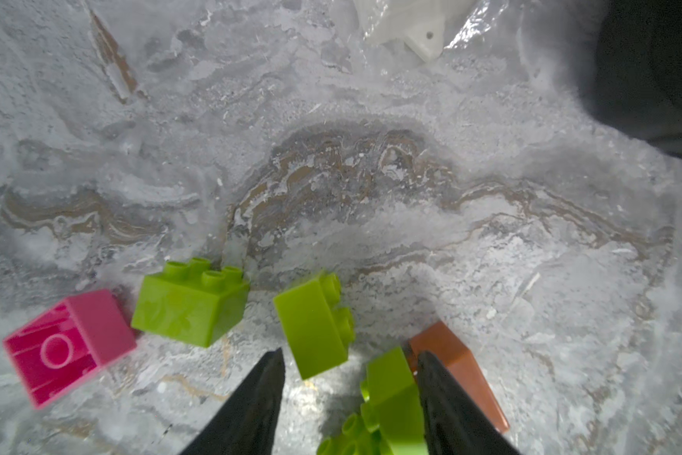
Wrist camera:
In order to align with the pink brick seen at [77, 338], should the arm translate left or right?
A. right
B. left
B.
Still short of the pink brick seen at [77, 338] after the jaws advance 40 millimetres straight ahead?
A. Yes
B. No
B.
